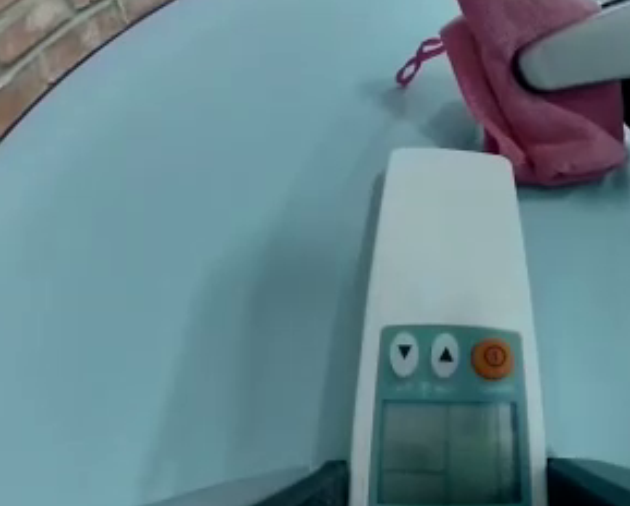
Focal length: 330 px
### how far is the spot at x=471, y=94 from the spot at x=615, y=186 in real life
roughly 91mm

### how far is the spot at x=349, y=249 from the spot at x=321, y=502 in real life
roughly 94mm

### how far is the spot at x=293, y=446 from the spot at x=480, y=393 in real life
roughly 63mm

